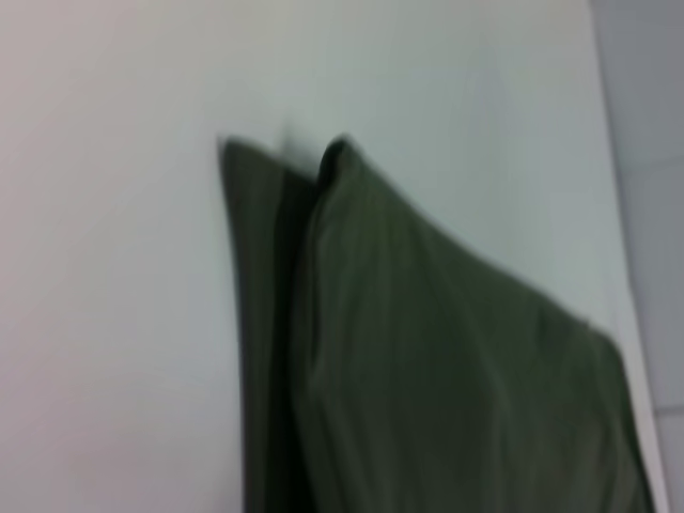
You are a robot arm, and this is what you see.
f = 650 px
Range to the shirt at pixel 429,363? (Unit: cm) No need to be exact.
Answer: 34
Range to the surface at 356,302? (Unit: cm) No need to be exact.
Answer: 29
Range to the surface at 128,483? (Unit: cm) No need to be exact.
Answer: 19
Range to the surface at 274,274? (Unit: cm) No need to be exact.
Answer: 26
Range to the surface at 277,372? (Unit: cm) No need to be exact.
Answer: 25
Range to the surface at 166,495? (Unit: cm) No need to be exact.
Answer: 20
